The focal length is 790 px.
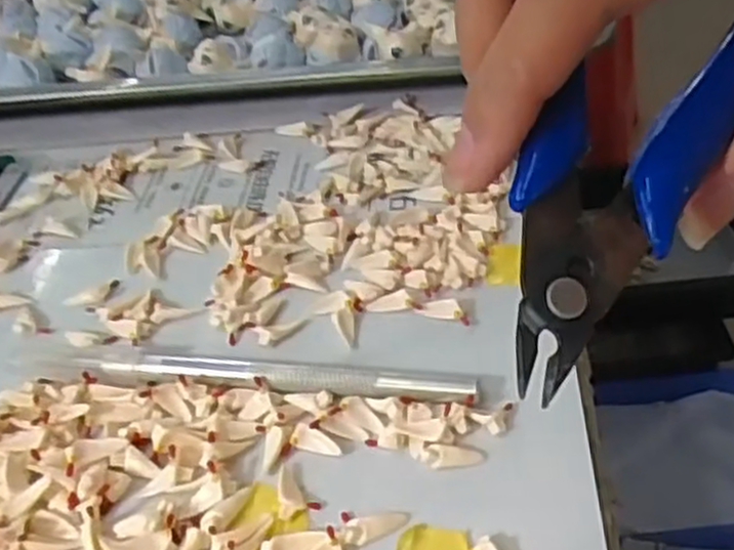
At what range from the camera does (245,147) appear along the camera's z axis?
352 millimetres

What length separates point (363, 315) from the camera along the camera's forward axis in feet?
0.857

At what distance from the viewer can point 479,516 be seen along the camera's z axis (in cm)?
20.4

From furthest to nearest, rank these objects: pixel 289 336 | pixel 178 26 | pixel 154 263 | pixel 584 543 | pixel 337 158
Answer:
pixel 178 26
pixel 337 158
pixel 154 263
pixel 289 336
pixel 584 543

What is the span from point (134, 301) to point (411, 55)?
161 millimetres

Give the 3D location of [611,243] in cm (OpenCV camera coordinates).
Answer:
(4.7, -0.6, 14.8)

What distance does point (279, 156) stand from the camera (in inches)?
13.47

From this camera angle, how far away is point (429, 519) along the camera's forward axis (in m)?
0.205

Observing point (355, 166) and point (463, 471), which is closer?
point (463, 471)

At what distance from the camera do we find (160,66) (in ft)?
1.224

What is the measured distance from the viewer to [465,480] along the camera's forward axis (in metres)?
0.212

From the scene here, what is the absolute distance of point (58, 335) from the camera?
281 millimetres

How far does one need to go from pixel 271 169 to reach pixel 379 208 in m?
0.058

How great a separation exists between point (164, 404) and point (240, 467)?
3.3 centimetres

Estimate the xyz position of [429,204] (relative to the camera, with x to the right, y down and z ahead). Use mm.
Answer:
(24, -27, 302)

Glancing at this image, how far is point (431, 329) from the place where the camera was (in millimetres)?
255

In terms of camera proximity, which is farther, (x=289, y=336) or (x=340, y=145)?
(x=340, y=145)

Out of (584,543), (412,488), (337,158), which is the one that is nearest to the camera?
(584,543)

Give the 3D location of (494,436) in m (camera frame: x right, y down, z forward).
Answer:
(0.036, 0.045, 0.220)

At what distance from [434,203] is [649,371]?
0.905 m

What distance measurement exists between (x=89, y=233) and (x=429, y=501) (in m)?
0.184

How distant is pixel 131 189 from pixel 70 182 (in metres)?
0.026

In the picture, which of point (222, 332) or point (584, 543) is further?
point (222, 332)
